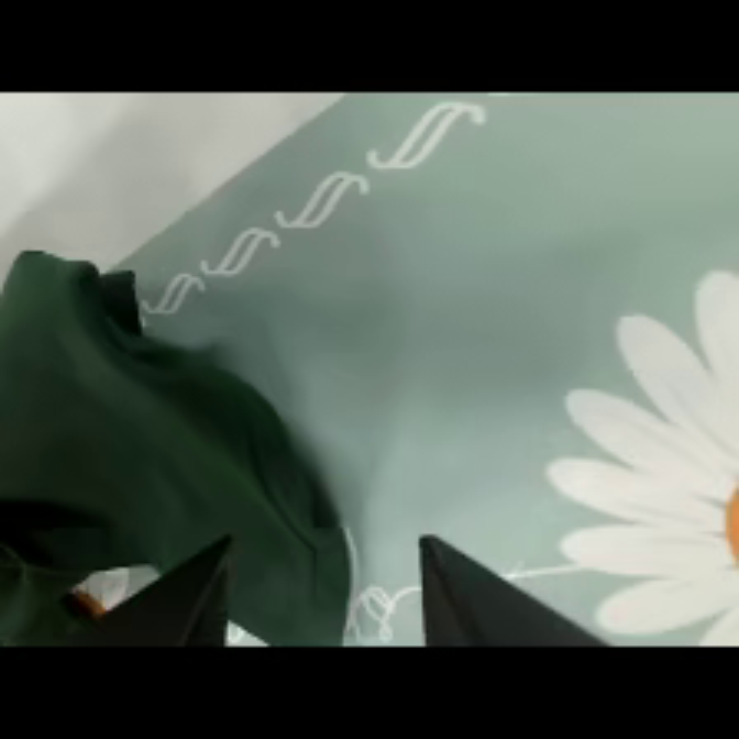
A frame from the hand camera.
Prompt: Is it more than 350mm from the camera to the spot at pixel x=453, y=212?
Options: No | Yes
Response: No

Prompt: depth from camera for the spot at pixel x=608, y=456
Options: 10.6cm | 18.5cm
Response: 18.5cm

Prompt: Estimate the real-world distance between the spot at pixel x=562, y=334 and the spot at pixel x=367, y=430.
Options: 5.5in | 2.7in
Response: 2.7in

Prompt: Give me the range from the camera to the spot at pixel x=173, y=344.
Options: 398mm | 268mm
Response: 268mm

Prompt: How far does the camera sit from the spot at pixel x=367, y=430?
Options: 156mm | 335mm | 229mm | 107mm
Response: 229mm

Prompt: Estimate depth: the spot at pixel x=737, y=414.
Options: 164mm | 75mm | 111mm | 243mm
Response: 164mm

